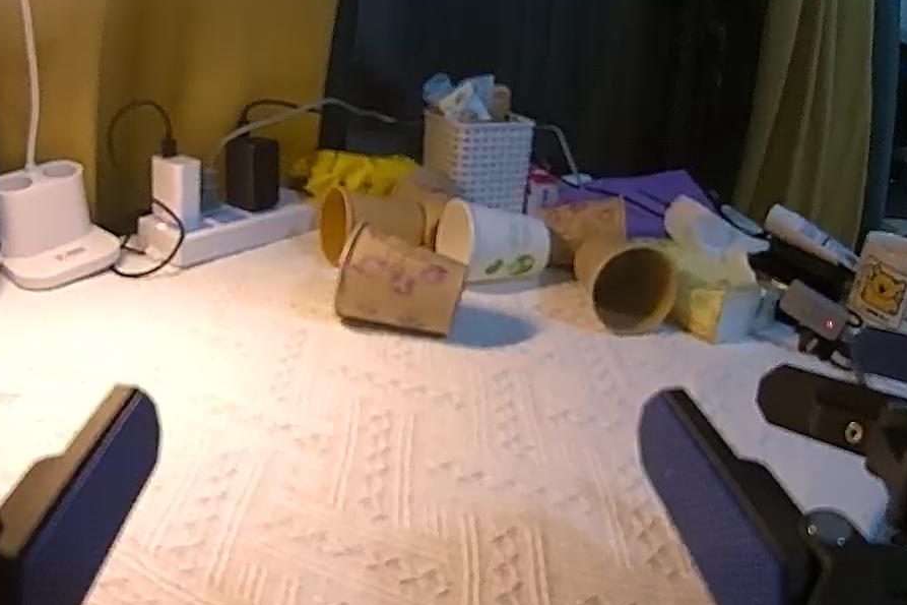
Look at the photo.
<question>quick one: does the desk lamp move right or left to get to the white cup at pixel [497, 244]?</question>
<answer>Right</answer>
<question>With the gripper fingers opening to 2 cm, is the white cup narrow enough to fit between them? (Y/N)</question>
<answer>N</answer>
